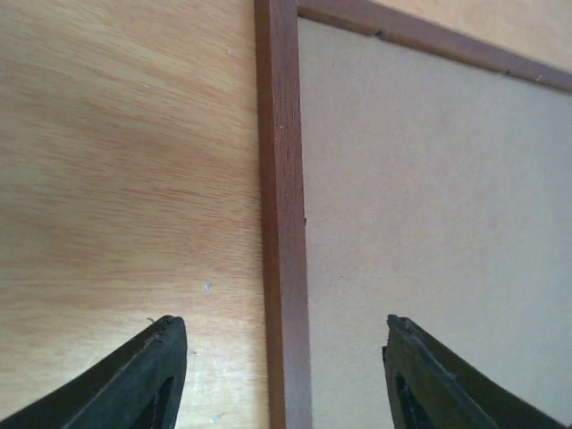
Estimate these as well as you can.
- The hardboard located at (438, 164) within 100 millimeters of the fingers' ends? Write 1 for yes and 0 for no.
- 0
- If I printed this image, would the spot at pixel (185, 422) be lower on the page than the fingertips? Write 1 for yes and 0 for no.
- 1
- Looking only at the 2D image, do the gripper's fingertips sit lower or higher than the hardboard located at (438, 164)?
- lower
